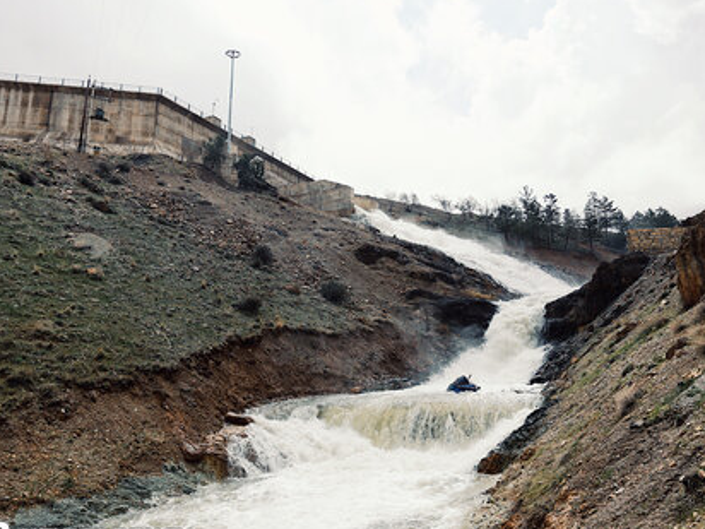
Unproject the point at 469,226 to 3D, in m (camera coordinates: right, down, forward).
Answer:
(16.14, -5.14, 78.25)

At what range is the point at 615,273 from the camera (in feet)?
98.3

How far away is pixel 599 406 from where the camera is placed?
13.1 m

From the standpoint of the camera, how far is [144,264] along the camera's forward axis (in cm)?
2870

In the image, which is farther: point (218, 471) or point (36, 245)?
point (36, 245)

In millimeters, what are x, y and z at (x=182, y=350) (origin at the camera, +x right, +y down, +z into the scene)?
(-6302, 3202, 22348)

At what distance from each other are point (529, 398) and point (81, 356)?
15227 millimetres

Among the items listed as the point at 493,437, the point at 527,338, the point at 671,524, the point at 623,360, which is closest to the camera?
the point at 671,524

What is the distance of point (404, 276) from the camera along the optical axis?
41702 mm

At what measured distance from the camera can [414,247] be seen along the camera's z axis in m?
50.8

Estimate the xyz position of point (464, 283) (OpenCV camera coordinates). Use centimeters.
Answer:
(891, 149, 4518)

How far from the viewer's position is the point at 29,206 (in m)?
30.3

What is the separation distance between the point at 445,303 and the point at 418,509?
25672mm

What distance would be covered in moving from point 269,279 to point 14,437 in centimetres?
1925

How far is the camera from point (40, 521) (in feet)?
43.6

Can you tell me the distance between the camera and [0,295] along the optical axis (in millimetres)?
20606

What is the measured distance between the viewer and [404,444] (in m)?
20.2

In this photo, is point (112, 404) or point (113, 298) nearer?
point (112, 404)

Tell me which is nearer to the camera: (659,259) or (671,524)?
(671,524)

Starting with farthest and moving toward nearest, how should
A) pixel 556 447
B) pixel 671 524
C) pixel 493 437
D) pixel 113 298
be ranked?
pixel 113 298 → pixel 493 437 → pixel 556 447 → pixel 671 524

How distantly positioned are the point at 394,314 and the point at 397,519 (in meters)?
23.6

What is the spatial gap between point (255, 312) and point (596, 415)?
19067 millimetres

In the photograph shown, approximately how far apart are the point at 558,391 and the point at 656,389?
8.48m
